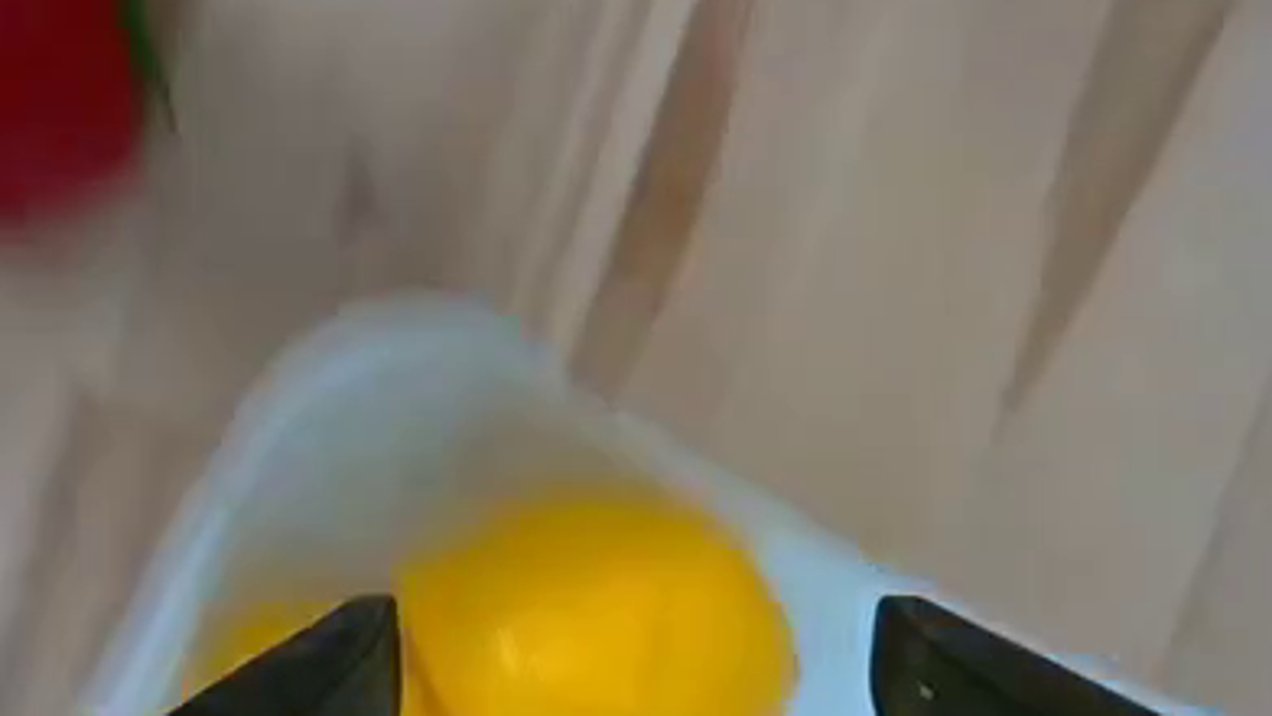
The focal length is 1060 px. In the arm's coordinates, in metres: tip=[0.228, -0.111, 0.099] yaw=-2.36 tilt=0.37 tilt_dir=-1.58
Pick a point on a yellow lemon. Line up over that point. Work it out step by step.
Yellow lemon: pixel (596, 639)
Going straight down, the gripper lands at: (509, 547)
Error right in the image ≈ 0.013 m
Error up in the image ≈ -0.014 m
Image right, in the arm's axes = (cos(yaw), sin(yaw)) = (cos(-2.36), sin(-2.36)) = (-0.710, -0.704)
Image up, in the arm's axes = (-sin(yaw), cos(yaw)) = (0.704, -0.710)
Move = error right × image right + error up × image up = 0.013 × (-0.710, -0.704) + (-0.014) × (0.704, -0.710) = (-0.019, 0.001) m
Goal = tip + move = (0.228, -0.111) + (-0.019, 0.001) = (0.209, -0.110) m
Distance to move = √((-0.019)² + 0.001²) = 0.019 m
Lined up before the move (within 0.02 m)? 0.019 < 0.02, so yes
